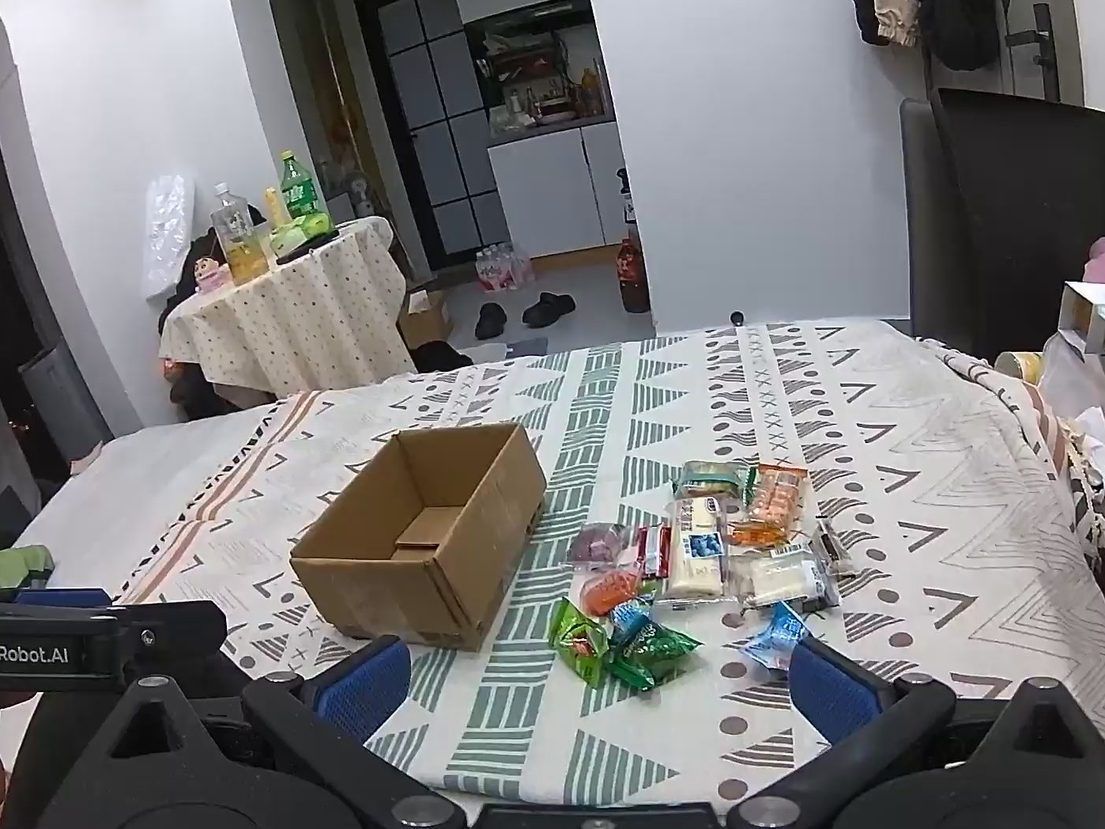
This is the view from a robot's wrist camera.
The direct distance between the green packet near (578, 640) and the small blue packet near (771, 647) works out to 5.4 inches.
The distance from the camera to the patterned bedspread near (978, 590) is 15.0 inches.
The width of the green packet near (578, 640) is 1.5 inches.
